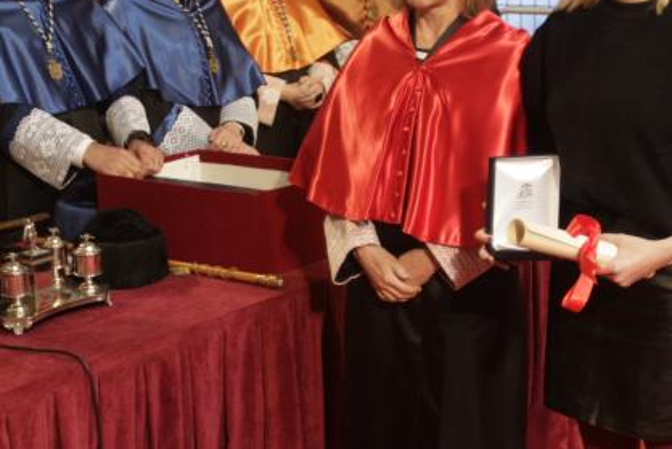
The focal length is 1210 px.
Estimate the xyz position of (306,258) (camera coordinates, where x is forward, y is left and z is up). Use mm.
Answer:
(2655, 65, -74)

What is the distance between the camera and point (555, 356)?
7.54ft

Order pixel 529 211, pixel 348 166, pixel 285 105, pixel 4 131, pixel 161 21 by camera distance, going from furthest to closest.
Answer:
pixel 285 105, pixel 161 21, pixel 4 131, pixel 348 166, pixel 529 211

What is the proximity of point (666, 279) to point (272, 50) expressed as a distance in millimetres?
2682

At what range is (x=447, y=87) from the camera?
232 cm

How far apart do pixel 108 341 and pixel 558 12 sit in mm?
1029

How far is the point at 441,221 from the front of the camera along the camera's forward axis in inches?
91.2

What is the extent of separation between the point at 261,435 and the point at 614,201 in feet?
2.93

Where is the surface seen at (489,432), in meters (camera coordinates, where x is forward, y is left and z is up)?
(2.47, -0.31, -0.42)

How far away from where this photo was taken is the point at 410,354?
246cm

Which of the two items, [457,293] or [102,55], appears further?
[102,55]

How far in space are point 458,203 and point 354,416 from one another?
0.55 metres

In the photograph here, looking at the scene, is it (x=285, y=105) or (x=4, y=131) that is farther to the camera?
(x=285, y=105)

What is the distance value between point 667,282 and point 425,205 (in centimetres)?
47

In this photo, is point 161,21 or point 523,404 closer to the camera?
point 523,404

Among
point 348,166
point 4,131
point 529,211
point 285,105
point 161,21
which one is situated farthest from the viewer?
point 285,105

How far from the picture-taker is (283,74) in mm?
4579

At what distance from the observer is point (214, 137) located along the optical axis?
3.56 m

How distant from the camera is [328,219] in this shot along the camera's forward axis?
2463mm

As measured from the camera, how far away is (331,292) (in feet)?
8.69

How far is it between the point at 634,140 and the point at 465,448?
74 cm

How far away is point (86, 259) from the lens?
2389 millimetres

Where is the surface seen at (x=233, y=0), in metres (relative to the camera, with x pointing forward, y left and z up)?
(4.54, 0.39, 0.85)
